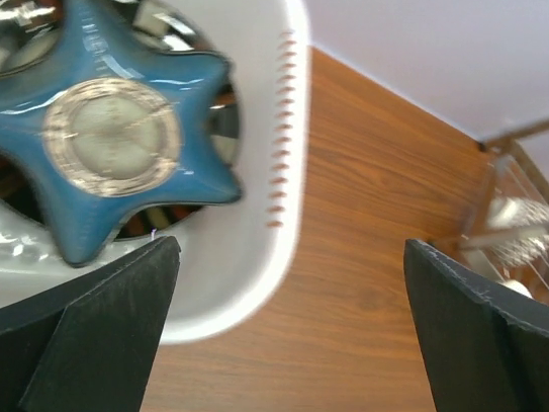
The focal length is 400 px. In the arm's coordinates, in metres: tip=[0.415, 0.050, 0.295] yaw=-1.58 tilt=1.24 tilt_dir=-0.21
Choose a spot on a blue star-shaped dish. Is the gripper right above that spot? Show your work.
Blue star-shaped dish: at (99, 50)
Going straight down, the gripper lands at: (145, 290)
Offset right in the picture ~ -0.078 m
Offset up in the picture ~ 0.185 m
Picture right, in the arm's axes = (cos(yaw), sin(yaw)) = (cos(-1.58), sin(-1.58)) = (-0.009, -1.000)
Picture up, in the arm's axes = (-sin(yaw), cos(yaw)) = (1.000, -0.009)
Move = offset right * picture right + offset up * picture up = -0.078 * (-0.009, -1.000) + 0.185 * (1.000, -0.009) = (0.186, 0.076) m
New position = tip + move = (0.415, 0.050) + (0.186, 0.076) = (0.601, 0.126) m
Length of the move = sqrt(0.186**2 + 0.076**2) = 0.201 m
Lined up (within 0.02 m)? 0.201 >= 0.02, so no
